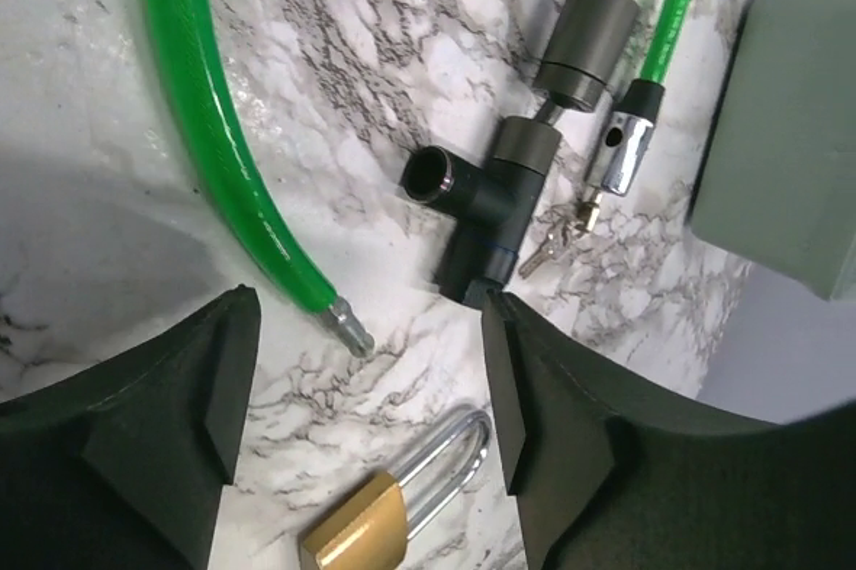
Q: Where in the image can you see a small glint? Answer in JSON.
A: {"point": [554, 244]}
